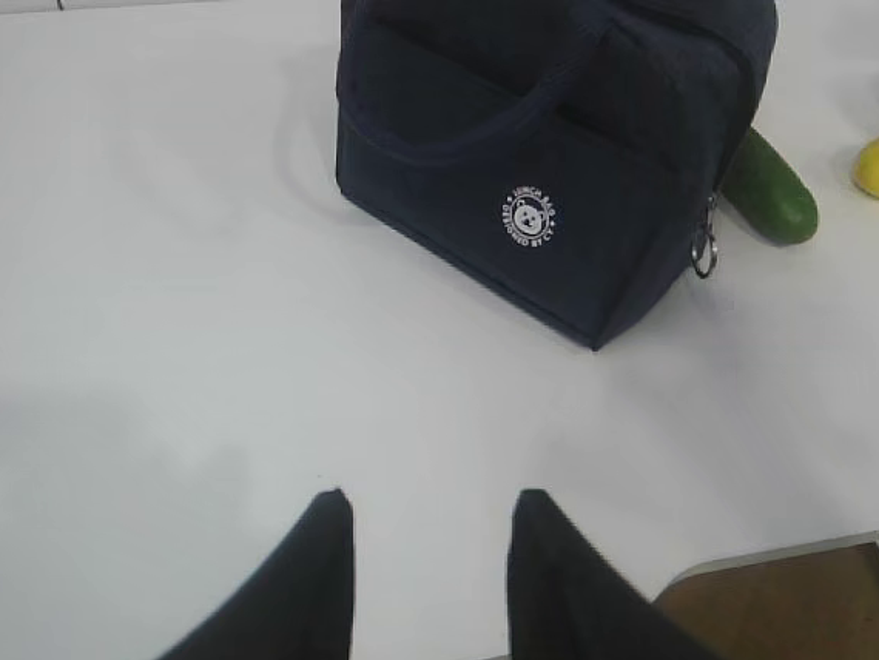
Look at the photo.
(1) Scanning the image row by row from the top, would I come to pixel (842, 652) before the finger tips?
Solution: no
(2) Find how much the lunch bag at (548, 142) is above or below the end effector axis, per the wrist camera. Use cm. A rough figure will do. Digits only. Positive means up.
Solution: +3
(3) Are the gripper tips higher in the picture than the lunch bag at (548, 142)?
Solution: no
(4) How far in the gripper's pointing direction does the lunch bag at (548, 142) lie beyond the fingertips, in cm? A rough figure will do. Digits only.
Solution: 29
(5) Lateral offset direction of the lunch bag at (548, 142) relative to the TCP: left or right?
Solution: right
